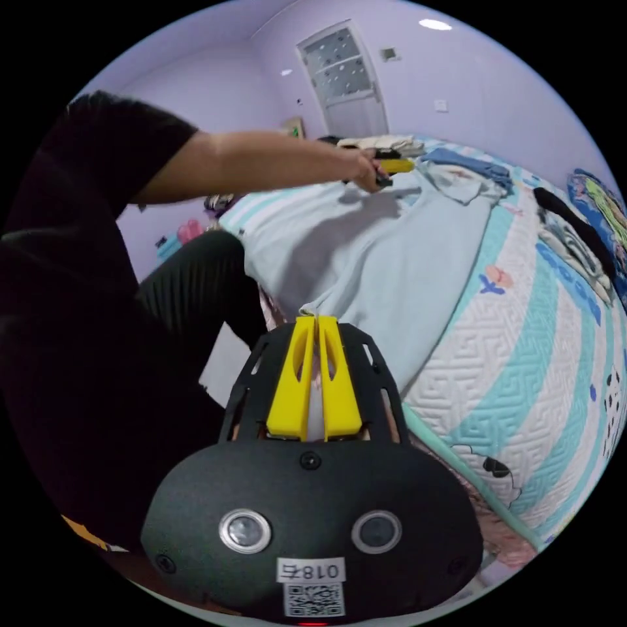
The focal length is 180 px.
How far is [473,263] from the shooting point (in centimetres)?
21.9

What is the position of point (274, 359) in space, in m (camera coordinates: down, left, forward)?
(0.019, 0.019, 0.085)

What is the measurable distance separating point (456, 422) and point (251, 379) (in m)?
0.213

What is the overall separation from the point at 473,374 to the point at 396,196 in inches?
17.17

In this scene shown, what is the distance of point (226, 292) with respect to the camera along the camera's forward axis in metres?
0.416

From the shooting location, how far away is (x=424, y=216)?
0.311 metres

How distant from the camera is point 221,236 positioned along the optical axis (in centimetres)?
43.2

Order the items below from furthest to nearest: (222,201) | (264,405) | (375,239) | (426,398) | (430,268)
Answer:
(222,201) → (375,239) → (430,268) → (426,398) → (264,405)

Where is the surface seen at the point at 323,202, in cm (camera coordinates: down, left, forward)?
(-31.2, -2.2, 43.2)

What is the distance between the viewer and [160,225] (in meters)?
1.745

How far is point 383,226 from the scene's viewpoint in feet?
1.037

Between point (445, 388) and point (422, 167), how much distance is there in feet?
2.361

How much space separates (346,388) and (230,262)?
0.454 metres

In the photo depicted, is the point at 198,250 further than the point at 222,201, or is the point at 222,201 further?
the point at 222,201

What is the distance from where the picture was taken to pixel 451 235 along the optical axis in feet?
0.859

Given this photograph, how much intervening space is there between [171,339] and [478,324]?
19.25 inches

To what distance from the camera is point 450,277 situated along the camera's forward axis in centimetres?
21.5

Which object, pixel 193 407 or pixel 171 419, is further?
pixel 193 407

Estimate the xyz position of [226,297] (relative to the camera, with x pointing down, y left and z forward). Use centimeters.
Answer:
(-5.6, 21.5, 41.9)

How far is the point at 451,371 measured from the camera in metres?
0.167

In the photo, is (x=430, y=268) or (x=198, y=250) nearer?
(x=430, y=268)

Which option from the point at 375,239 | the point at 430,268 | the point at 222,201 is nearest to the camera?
the point at 430,268

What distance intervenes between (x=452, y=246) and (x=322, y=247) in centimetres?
23.2
